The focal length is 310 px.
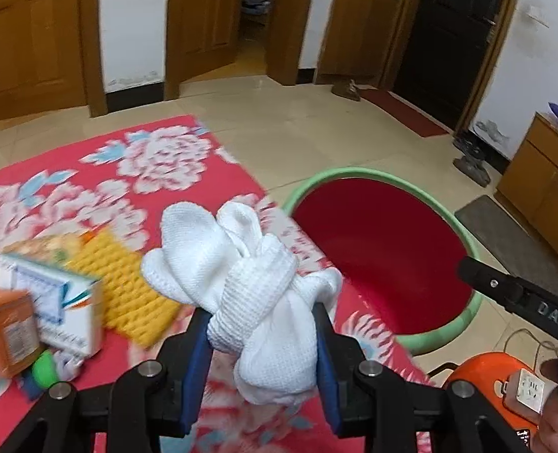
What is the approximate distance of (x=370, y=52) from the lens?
2.232 m

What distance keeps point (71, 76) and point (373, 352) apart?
6.427 feet

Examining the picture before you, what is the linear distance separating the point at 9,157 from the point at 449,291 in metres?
1.794

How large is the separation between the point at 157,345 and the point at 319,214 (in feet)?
0.912

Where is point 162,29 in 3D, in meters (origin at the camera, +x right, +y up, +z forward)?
(-0.608, 1.060, 1.333)

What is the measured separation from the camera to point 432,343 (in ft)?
0.779

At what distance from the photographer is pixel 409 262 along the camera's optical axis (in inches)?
17.47

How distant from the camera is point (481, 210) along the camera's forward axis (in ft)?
4.558

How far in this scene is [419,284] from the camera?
42.9cm

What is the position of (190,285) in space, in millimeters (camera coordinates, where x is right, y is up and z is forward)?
(-28, -19, 97)

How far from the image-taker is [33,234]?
0.220m

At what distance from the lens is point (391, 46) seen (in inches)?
87.59

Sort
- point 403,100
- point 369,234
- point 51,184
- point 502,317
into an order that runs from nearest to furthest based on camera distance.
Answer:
point 51,184 < point 369,234 < point 502,317 < point 403,100

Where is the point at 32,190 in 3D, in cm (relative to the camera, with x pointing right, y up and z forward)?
(-26.6, 4.0, 25.8)

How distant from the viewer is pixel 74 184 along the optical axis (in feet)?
0.900

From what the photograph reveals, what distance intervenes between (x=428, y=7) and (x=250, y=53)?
66.92 inches

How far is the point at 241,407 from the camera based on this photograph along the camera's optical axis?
0.538ft

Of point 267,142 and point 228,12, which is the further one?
point 228,12

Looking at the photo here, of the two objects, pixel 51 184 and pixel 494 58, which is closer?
pixel 51 184

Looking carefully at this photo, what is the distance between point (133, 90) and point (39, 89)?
2.116 ft

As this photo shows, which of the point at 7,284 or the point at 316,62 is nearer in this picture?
the point at 7,284

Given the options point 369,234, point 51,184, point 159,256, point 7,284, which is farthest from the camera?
point 369,234

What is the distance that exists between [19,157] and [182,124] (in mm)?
1362
